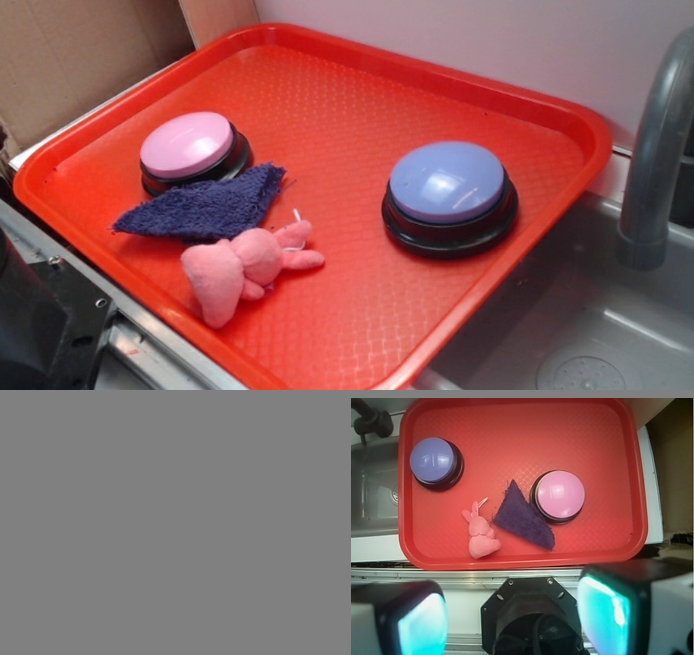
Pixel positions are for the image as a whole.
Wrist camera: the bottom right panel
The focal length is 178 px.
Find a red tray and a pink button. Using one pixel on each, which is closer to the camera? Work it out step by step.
Red tray: pixel (512, 419), depth ~ 31.1 cm
Pink button: pixel (559, 496), depth ~ 26.7 cm
Depths: 26.7 < 31.1
Closer to the camera: pink button
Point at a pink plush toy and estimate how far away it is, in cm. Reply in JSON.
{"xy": [480, 534], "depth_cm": 27.3}
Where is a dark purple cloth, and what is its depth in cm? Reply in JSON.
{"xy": [521, 516], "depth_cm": 27.9}
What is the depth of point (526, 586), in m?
0.271
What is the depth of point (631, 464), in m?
0.306
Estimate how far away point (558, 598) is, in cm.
26.4
